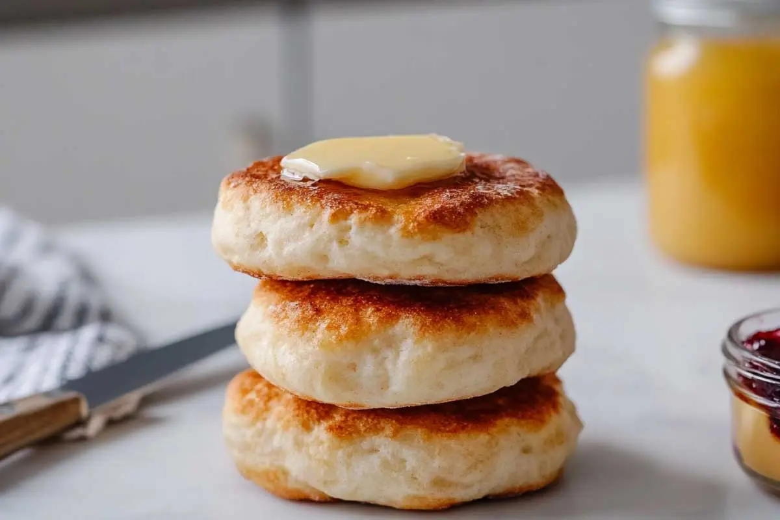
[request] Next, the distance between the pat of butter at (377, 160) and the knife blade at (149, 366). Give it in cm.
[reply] 11.6
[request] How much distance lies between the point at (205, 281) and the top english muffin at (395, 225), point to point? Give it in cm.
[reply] 24.3
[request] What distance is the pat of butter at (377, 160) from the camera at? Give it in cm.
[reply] 37.6
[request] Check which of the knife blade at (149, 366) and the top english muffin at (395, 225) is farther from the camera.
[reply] knife blade
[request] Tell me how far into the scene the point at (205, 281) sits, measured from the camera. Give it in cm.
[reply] 58.6
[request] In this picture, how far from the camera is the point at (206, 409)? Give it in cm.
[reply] 44.7
